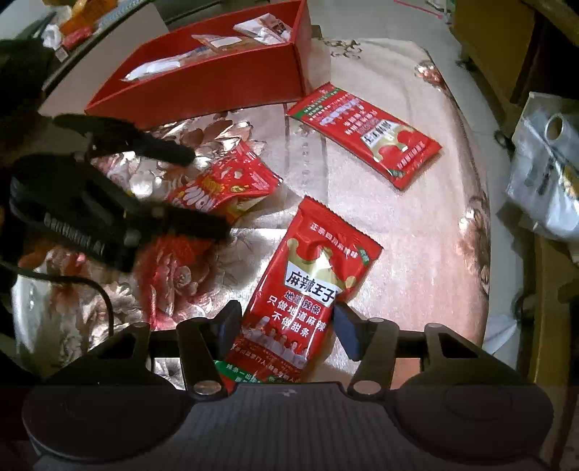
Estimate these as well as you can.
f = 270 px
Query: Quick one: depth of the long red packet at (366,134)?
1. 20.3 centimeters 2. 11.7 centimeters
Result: 1
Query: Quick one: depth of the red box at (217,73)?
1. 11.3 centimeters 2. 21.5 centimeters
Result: 2
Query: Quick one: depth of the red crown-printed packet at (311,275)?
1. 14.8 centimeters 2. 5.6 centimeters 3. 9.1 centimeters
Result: 1
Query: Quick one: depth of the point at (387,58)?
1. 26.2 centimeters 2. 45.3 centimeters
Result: 1
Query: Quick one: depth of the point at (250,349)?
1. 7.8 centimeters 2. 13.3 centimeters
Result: 2
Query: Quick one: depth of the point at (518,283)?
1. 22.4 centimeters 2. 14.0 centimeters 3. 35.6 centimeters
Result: 3
